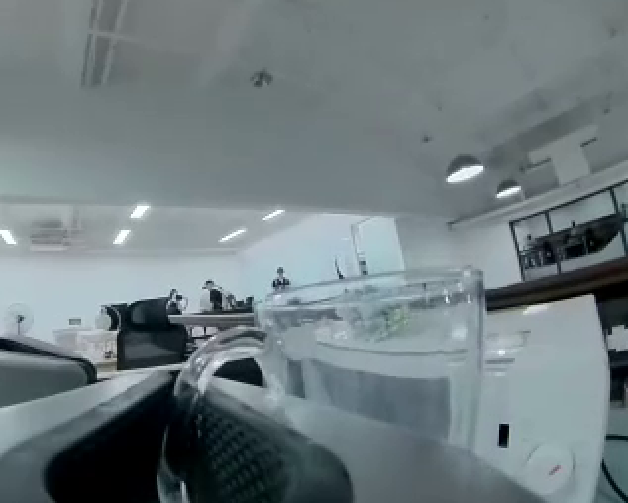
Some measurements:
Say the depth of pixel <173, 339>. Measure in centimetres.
Close to 132.1 centimetres.
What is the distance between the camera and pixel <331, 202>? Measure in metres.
I'd say 3.938 metres.
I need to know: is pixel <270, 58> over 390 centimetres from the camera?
no
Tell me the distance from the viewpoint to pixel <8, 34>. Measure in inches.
I'd say 45.3 inches.
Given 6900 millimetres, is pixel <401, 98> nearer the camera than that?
yes
